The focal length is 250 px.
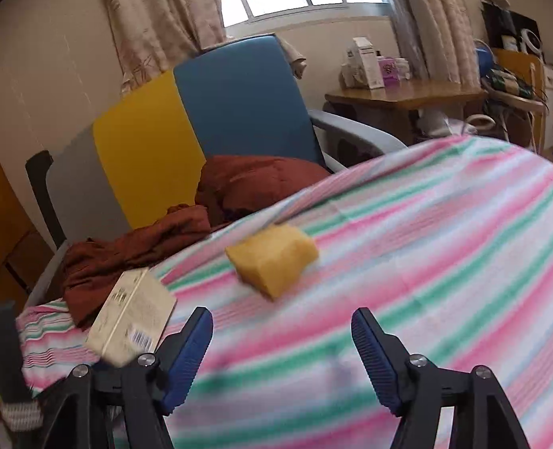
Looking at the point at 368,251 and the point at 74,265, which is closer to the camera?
the point at 368,251

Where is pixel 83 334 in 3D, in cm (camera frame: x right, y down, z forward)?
(-26.9, 14.4, 23.4)

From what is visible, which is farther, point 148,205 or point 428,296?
point 148,205

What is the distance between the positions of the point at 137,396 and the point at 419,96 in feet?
2.83

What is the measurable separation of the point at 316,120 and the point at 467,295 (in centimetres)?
71.3

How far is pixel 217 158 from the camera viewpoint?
0.54 meters

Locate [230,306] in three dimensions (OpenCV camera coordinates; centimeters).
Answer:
(-4.2, 7.4, 21.3)

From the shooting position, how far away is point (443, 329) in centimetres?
12.8

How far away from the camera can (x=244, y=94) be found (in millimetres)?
725

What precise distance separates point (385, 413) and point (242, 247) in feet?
0.59

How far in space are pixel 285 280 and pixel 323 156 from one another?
28.20 inches

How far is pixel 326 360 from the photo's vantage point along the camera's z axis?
0.15m

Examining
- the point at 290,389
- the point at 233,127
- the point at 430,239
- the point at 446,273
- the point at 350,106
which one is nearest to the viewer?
the point at 290,389

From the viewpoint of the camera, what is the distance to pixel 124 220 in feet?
2.67

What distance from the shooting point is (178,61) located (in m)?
0.77

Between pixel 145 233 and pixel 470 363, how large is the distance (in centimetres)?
36.4

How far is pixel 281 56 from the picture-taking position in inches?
27.91

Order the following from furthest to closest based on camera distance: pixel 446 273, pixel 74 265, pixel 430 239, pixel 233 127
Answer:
1. pixel 233 127
2. pixel 74 265
3. pixel 430 239
4. pixel 446 273

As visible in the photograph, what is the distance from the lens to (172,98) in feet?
2.30

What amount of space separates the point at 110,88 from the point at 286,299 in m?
1.20

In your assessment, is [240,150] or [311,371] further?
[240,150]

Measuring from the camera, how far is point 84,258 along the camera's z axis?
0.28 m

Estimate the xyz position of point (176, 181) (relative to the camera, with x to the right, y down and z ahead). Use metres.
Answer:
(-0.342, -0.150, 0.785)
